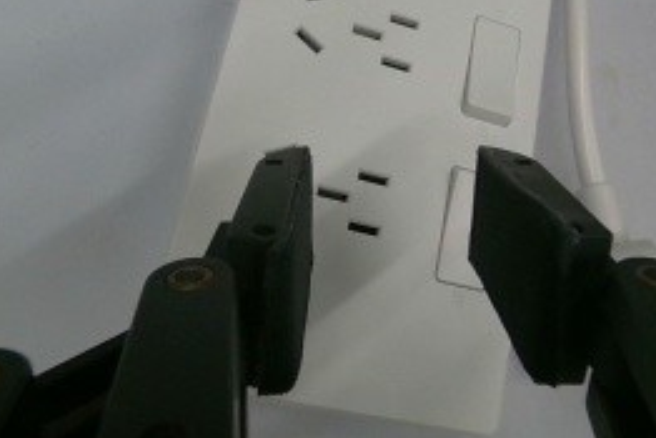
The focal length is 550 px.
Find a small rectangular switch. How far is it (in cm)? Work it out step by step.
Pixel: (497, 38)
Endpoints: (470, 68), (514, 75)
Size in pixels = sqrt((514 - 470)^2 + (75 - 68)^2) = 45 px
Physical size ≈ 1.3 cm
Depth = focal length * physical size / size in pixels = 550 * 1.3 / 45 = 15.9 cm
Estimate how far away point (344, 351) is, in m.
0.126
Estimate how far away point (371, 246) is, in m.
0.132
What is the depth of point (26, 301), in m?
0.134
